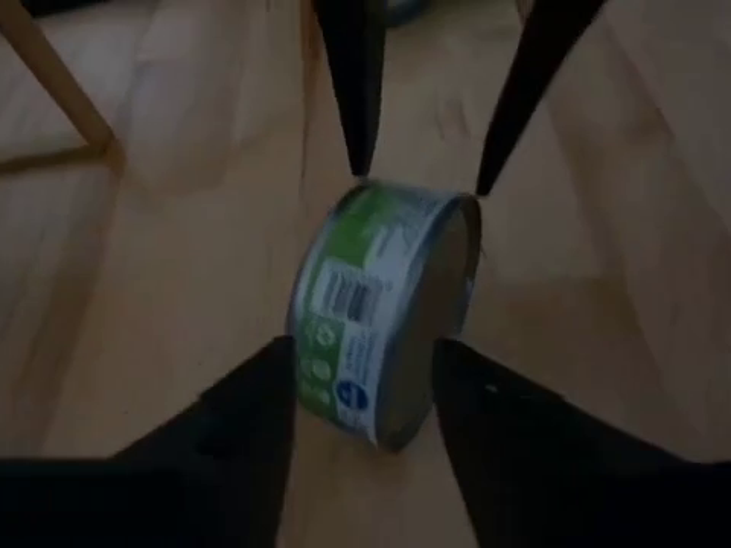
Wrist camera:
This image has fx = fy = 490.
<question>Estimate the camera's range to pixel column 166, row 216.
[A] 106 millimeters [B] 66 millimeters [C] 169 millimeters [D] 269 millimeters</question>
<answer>[D]</answer>
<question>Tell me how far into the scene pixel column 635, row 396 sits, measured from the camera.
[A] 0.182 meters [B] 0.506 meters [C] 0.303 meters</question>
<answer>[A]</answer>
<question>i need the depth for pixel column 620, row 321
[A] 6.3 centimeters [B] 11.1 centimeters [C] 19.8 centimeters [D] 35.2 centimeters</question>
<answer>[C]</answer>
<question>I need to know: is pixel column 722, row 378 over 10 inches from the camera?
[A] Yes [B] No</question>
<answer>[B]</answer>
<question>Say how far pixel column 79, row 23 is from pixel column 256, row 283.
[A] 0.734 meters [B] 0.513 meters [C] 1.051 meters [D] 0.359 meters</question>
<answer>[D]</answer>
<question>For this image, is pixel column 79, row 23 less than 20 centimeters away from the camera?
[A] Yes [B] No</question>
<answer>[B]</answer>
